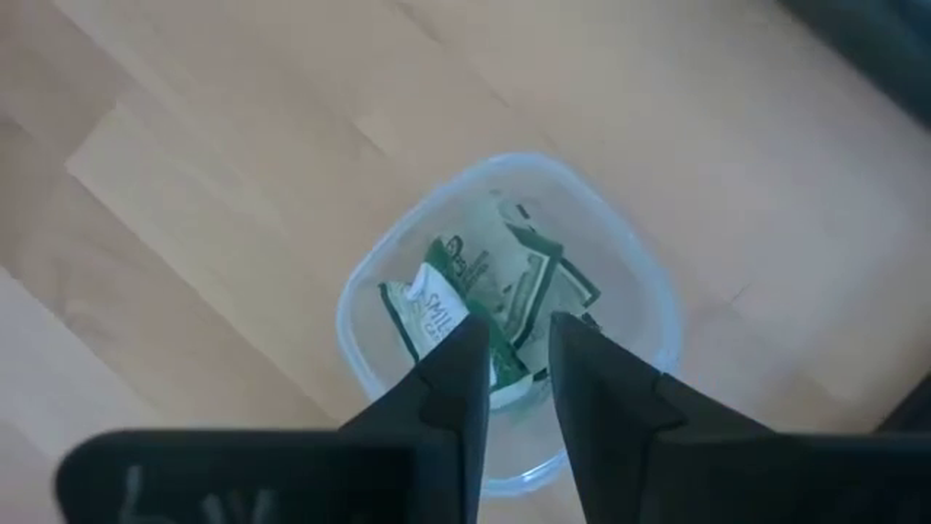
The gripper must shift which way to line up with the translucent bin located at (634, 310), left or right?
Right
Moving forward 2.7 centimetres along where it's aimed, does the hand stay short of the translucent bin? (yes/no)
Yes
